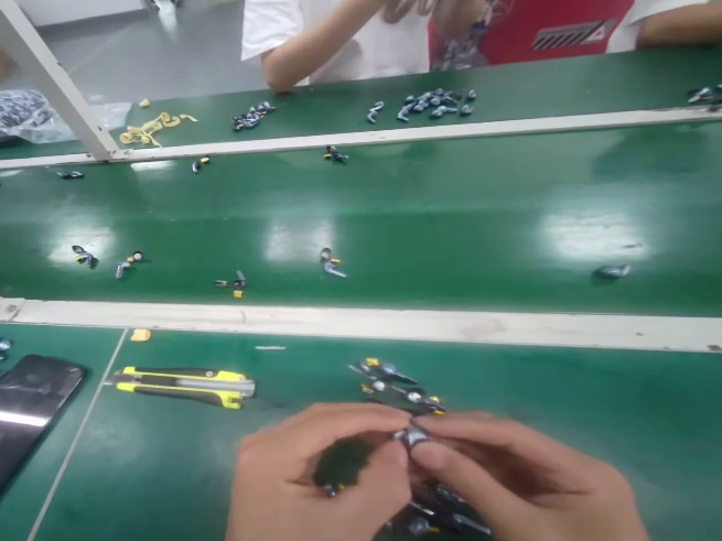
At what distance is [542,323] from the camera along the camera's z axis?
0.39 m

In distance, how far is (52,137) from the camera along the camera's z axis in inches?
24.23

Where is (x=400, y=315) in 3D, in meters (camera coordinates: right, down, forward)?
(0.037, 0.061, 0.376)

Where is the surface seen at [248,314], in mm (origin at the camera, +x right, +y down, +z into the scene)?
(-122, 65, 359)

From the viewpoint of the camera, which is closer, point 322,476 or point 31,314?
point 322,476

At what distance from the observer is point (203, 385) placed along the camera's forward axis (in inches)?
11.39

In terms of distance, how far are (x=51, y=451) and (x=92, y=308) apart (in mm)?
195

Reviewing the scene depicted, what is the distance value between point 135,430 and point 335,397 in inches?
7.40

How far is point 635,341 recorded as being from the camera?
1.263ft

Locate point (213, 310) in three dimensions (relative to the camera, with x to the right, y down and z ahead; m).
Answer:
(-0.164, 0.061, 0.360)

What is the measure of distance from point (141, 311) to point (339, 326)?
0.23 meters

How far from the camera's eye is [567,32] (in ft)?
7.33

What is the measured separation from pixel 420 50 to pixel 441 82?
0.557 feet

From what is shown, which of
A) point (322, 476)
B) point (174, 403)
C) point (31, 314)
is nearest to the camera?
point (322, 476)

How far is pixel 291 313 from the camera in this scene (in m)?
0.37

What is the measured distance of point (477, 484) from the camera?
182 mm

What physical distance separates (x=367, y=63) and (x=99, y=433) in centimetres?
101.4

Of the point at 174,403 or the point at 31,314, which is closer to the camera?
the point at 174,403

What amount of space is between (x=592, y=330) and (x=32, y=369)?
0.56 metres

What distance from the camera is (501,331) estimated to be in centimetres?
37.6

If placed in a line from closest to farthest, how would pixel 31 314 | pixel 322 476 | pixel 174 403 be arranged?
pixel 322 476 → pixel 174 403 → pixel 31 314

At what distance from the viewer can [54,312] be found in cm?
33.6
